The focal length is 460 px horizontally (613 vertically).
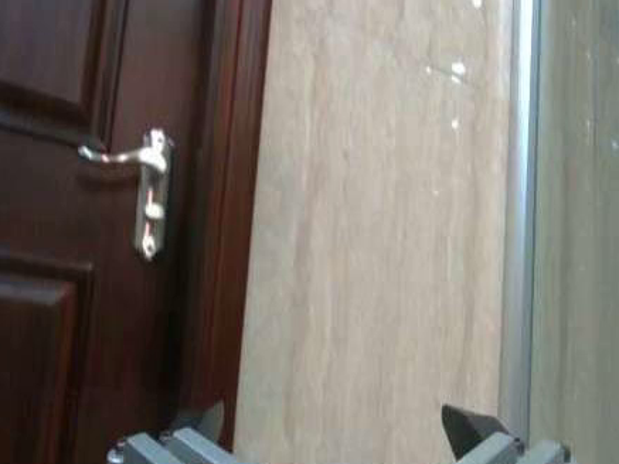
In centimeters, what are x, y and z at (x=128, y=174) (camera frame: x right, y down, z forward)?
(-26.2, -6.2, 67.2)

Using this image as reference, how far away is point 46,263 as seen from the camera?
2.017ft

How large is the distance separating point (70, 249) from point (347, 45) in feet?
1.550

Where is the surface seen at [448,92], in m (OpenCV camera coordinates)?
(0.247, -0.185, 0.822)

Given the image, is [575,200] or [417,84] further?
[575,200]

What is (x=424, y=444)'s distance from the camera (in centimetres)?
72.0

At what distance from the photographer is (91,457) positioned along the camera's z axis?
61.3 cm

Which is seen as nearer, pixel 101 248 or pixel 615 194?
pixel 101 248

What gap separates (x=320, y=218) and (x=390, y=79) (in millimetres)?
226

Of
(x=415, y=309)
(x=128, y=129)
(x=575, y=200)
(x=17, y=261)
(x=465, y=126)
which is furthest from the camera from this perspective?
(x=575, y=200)

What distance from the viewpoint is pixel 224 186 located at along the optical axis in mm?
621

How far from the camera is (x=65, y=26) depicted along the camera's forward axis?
0.663 metres

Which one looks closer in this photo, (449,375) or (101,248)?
(101,248)

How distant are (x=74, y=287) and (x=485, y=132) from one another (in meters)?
0.709

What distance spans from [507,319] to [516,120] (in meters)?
0.280

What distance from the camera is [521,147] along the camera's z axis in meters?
0.851

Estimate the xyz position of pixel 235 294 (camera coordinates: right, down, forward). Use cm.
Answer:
(-9.6, 6.2, 60.7)

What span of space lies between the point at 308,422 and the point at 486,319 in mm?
361

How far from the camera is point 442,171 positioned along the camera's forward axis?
0.797 m

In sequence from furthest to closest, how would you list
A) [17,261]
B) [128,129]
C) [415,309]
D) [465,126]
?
[465,126]
[415,309]
[128,129]
[17,261]

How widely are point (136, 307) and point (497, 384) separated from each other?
0.607 m

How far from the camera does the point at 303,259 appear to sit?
67.1 cm

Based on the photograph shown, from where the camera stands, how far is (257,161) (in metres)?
0.645
